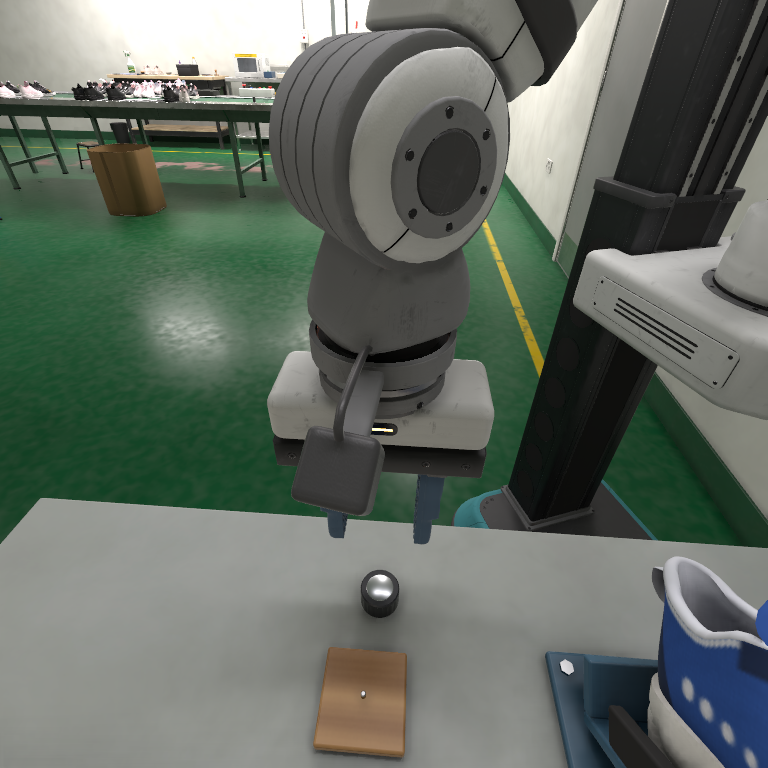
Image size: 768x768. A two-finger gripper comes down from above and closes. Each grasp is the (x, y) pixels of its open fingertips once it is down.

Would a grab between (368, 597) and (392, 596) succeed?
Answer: No

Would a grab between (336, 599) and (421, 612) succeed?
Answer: Yes

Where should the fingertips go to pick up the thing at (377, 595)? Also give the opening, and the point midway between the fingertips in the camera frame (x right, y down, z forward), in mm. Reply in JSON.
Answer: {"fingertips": [[349, 596], [410, 597]], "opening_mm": 51, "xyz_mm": [-3, 178, 359]}

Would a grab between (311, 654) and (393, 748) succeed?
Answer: No

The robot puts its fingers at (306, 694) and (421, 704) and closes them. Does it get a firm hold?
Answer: Yes

